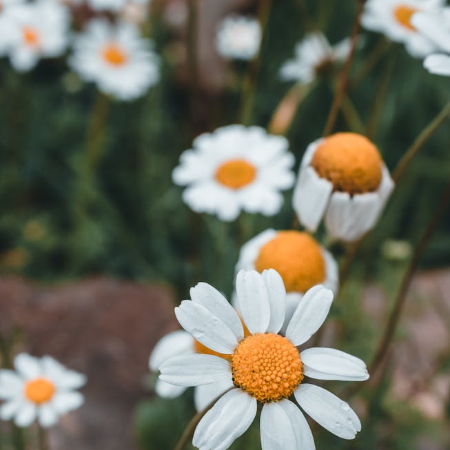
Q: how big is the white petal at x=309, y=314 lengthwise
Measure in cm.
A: 1.1 centimetres
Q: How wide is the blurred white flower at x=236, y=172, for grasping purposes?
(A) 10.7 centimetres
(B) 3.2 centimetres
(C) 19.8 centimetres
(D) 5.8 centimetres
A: B
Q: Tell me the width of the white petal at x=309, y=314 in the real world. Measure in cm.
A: 0.5 centimetres
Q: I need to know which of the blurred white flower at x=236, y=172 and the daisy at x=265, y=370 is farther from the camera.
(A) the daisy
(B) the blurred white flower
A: B
